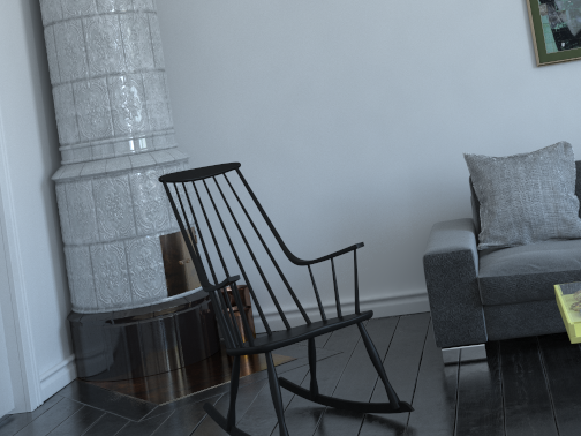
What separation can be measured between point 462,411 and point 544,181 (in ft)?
4.64

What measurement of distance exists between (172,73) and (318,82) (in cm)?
84

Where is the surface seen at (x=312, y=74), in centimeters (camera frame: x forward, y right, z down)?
(558, 12, -79)

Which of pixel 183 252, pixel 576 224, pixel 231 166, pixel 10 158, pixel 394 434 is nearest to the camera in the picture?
pixel 394 434

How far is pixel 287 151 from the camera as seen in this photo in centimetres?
566

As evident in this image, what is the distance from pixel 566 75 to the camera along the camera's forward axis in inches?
210

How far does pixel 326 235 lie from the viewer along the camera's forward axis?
5.68m

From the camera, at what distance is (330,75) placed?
557cm

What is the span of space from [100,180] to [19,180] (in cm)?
39

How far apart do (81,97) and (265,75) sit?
104 centimetres

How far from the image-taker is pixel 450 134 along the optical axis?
5.49m

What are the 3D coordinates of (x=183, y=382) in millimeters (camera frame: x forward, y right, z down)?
(4985, -496, 756)

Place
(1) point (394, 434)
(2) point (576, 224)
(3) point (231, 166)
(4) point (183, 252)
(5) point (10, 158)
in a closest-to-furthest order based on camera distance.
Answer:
1. (1) point (394, 434)
2. (3) point (231, 166)
3. (2) point (576, 224)
4. (5) point (10, 158)
5. (4) point (183, 252)

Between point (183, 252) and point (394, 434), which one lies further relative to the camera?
point (183, 252)

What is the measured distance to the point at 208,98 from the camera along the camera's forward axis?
5712 mm

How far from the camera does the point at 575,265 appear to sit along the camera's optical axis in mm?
4334

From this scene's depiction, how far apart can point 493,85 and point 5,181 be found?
255cm

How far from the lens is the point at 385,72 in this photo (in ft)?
18.1

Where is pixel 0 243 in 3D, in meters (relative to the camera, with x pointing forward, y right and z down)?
(4.88, -1.35, 0.11)

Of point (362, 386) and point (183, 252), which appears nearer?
point (362, 386)

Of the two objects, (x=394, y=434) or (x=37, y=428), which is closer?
(x=394, y=434)

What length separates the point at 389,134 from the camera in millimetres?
5549

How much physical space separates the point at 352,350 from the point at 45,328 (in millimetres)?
1518
